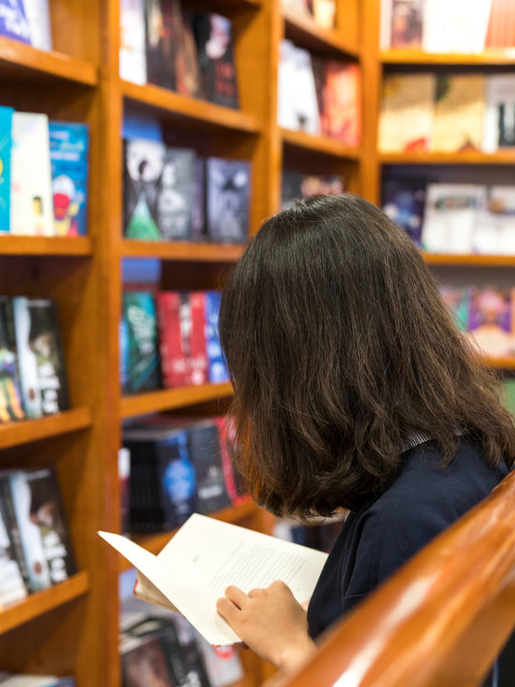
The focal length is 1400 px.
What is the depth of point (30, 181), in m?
2.42
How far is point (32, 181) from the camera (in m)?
2.42
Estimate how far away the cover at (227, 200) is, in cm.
331.3
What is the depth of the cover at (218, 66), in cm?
326.0
